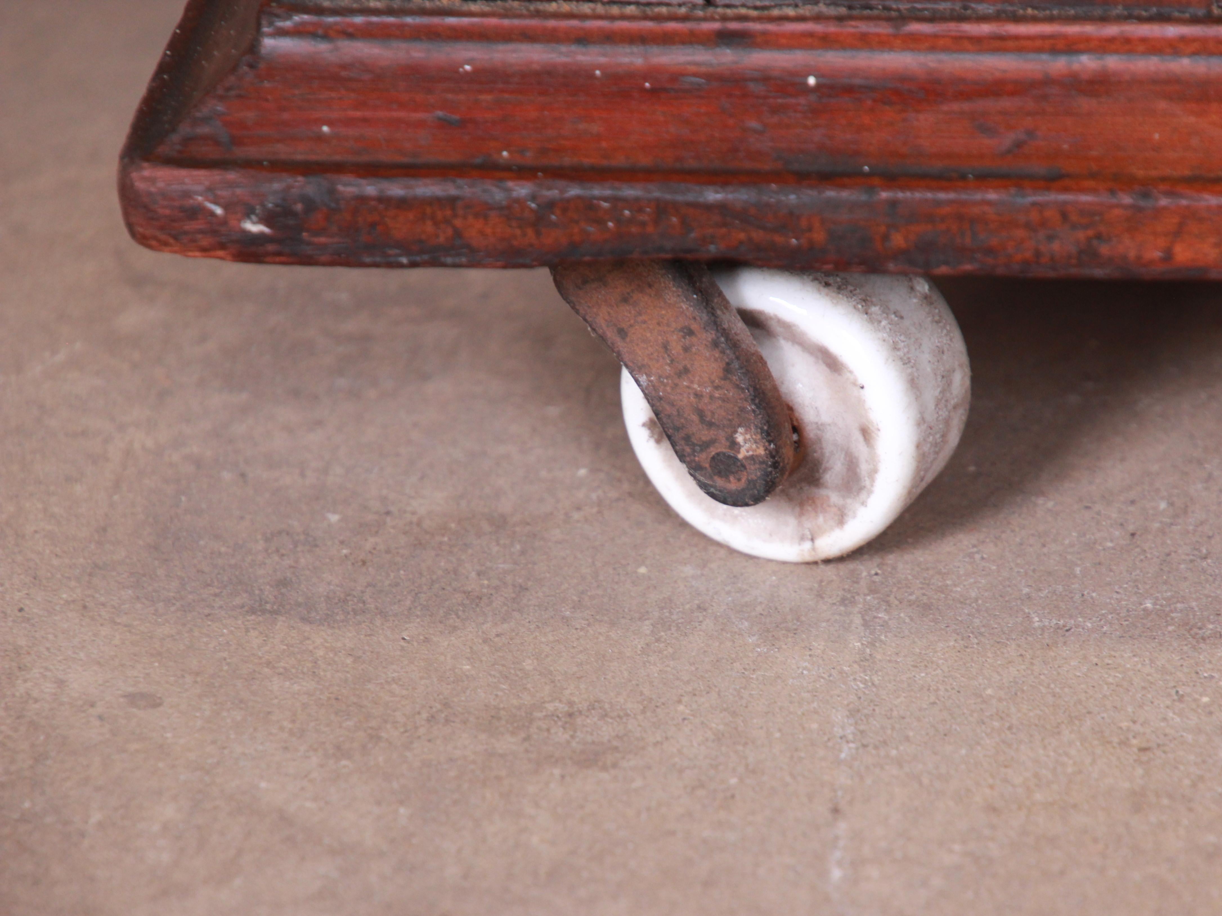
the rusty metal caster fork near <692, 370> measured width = 1.6 centimeters.
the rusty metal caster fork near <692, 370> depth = 28.4 centimeters.
